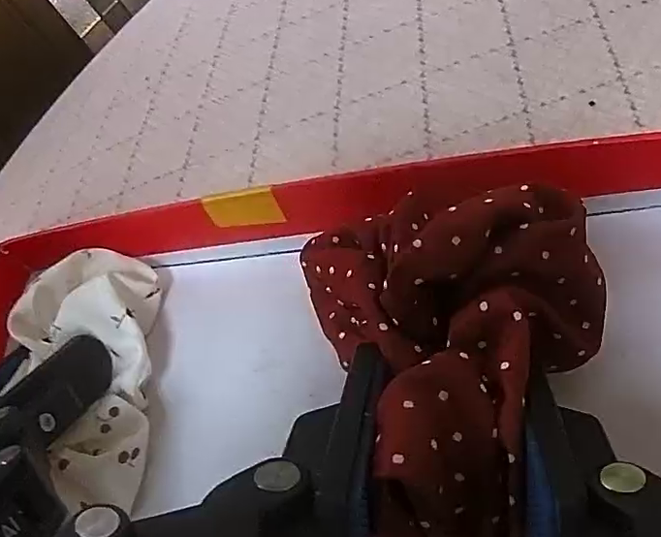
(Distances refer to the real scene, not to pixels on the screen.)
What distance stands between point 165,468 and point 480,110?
155 millimetres

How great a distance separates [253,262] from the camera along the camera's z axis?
0.191 m

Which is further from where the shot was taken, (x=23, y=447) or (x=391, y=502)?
(x=23, y=447)

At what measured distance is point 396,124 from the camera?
0.679 feet

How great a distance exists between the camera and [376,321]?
120mm

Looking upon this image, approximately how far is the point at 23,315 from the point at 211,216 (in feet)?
0.254

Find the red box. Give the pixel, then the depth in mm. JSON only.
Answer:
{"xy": [450, 171], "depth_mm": 148}

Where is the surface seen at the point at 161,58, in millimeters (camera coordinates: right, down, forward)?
(-97, -112, 306)

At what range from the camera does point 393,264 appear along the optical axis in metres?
0.119

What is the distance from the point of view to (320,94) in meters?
0.232

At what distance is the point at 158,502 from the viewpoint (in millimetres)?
162

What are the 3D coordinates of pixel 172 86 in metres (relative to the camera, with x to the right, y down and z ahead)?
(-0.082, -0.089, 0.284)

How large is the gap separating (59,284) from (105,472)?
67 mm

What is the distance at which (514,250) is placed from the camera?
113 millimetres

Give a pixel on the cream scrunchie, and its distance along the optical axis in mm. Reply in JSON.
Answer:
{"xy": [91, 297], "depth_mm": 182}

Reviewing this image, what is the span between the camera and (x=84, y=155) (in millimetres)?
291

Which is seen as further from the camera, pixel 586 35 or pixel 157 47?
pixel 157 47
